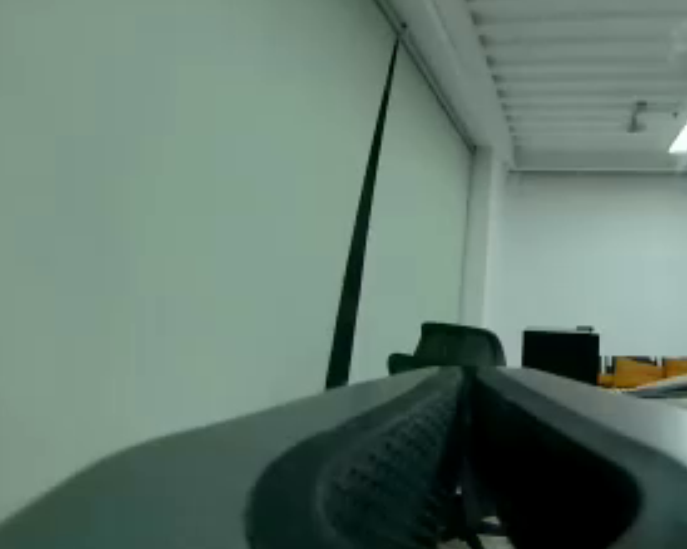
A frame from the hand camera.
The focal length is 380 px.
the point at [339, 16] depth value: 4.5 feet.
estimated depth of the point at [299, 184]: 4.6 feet.
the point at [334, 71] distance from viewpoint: 4.7 feet.
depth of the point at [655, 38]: 5.0 feet.
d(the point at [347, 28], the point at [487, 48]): 4.4 feet.
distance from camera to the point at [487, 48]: 7.2 feet.
